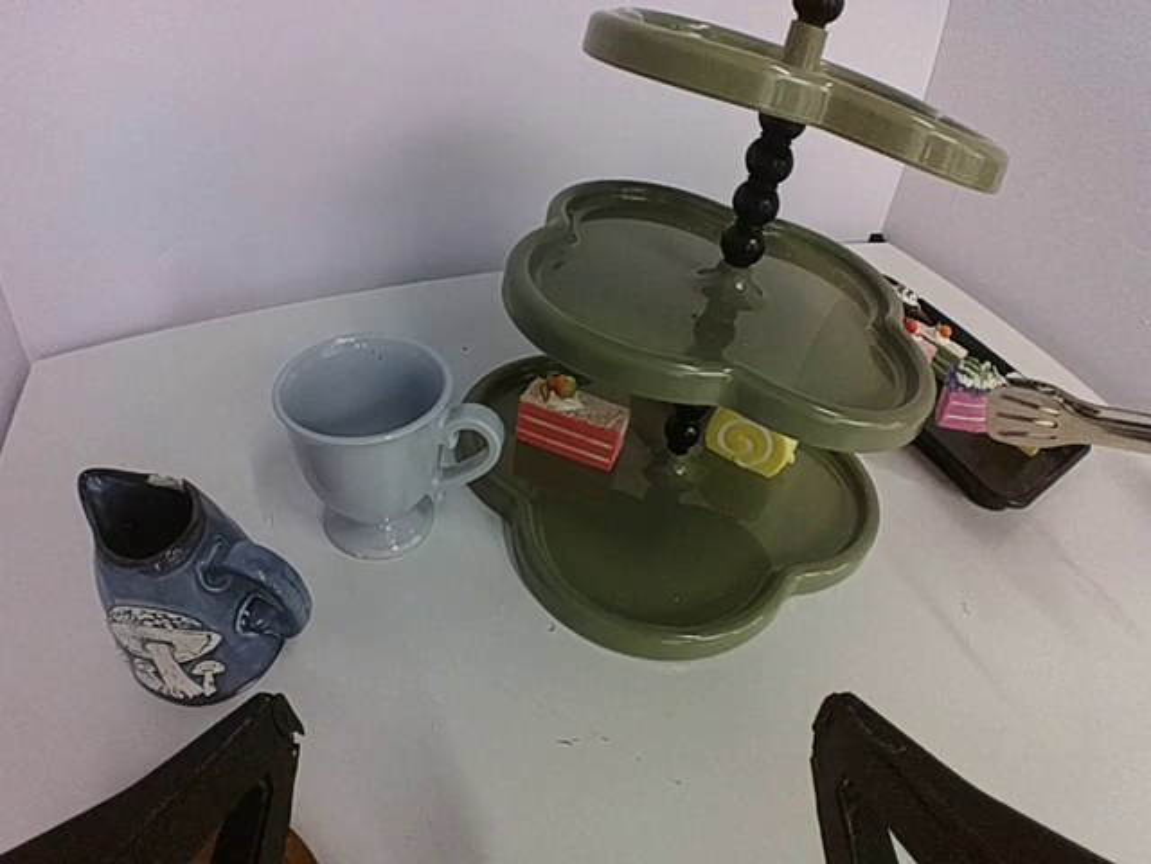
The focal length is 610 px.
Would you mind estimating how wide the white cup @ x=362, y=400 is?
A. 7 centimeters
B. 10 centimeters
B
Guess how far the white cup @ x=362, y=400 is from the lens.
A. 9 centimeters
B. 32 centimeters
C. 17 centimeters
B
